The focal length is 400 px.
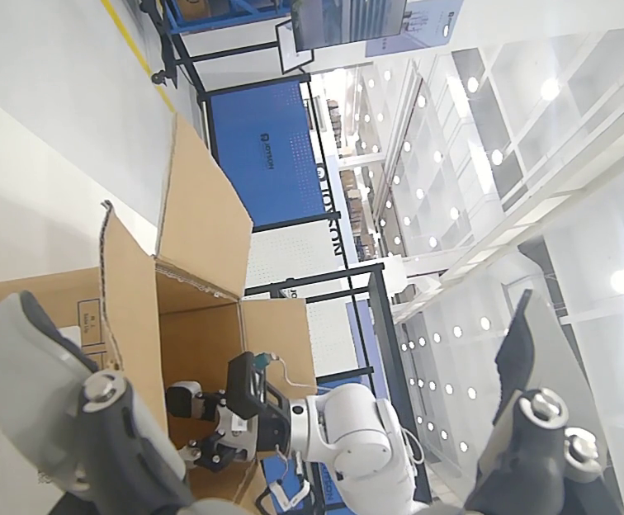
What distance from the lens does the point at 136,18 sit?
8.588ft

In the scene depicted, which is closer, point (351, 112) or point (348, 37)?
point (348, 37)

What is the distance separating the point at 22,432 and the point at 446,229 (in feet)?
20.32

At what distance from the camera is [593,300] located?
4.59m

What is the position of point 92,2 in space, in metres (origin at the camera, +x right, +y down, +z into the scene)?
(-1.125, -1.307, 2.050)

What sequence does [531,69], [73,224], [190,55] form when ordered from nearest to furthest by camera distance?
[73,224] < [190,55] < [531,69]

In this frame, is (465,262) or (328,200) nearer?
(328,200)

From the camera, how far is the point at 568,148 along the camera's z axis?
14.645 ft

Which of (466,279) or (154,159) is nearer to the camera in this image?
(154,159)

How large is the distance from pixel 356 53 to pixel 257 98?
101.4 centimetres

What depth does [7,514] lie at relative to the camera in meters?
0.25

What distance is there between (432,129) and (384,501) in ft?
19.41

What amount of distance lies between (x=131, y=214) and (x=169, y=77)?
272.7cm

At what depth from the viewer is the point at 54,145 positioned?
156.3 centimetres

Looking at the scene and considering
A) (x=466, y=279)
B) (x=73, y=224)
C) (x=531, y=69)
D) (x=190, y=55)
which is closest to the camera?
(x=73, y=224)

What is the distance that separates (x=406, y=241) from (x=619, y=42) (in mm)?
3352

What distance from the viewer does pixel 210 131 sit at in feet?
12.40

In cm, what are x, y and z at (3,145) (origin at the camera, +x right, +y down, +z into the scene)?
(-29.7, -10.8, 38.5)

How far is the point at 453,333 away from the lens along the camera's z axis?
19.677 feet

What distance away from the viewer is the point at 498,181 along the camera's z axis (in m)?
5.47

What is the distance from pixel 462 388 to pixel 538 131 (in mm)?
3703

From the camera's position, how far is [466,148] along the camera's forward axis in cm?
555.6

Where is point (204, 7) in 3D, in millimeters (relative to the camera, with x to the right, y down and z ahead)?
(-798, -1856, 2991)
